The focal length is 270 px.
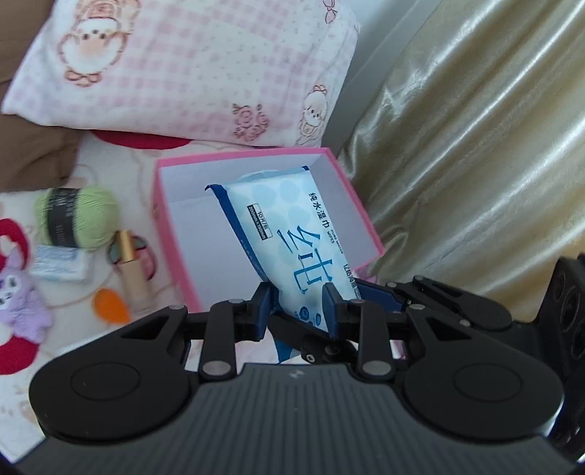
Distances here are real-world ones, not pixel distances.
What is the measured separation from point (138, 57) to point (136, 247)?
264mm

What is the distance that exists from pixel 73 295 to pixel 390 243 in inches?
31.90

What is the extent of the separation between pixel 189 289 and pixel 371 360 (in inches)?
8.82

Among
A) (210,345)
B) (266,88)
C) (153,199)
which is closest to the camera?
(210,345)

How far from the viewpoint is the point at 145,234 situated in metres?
0.34

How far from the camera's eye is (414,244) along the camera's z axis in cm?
76.3

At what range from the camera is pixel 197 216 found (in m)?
0.40

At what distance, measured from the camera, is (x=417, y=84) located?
60.1cm

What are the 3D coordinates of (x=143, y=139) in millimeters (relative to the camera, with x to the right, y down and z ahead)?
(-254, -144, 392)

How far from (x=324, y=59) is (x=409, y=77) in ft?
0.85

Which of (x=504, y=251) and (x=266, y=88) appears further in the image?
(x=504, y=251)

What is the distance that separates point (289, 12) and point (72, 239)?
50.6 cm

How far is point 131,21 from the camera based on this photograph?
0.754ft

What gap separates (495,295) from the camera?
1.761ft

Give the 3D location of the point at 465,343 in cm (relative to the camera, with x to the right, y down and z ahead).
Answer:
(5.0, 3.4, 6.2)

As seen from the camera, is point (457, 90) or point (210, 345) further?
point (457, 90)

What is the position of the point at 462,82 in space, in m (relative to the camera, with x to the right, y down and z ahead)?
(0.447, -0.381, 0.552)

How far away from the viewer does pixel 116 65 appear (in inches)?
9.95

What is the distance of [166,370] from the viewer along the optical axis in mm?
56

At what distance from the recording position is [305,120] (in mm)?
552

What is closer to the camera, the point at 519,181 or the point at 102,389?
the point at 102,389

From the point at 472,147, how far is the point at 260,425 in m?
0.76

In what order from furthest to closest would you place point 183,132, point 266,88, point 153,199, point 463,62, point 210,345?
point 463,62
point 266,88
point 183,132
point 153,199
point 210,345
